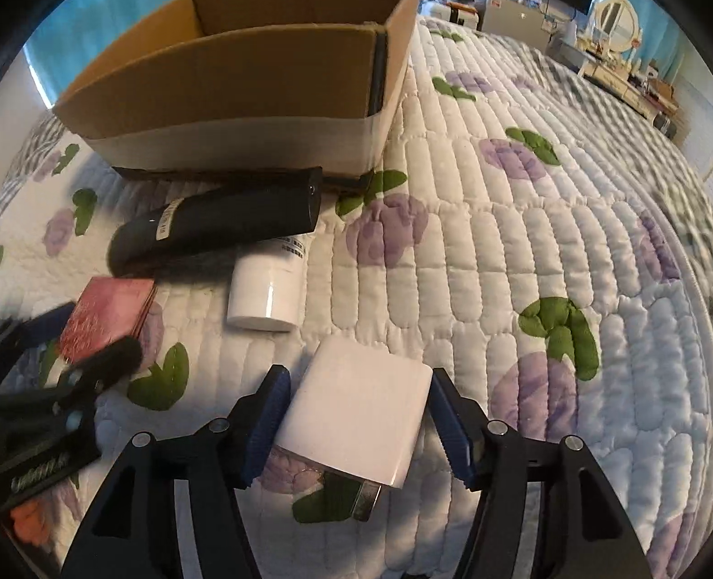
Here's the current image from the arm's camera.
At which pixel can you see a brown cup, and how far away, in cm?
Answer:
not visible
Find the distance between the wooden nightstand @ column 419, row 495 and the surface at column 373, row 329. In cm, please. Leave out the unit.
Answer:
wooden nightstand not found
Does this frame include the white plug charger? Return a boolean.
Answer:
true
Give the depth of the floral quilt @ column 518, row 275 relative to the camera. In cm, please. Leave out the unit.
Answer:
11.4
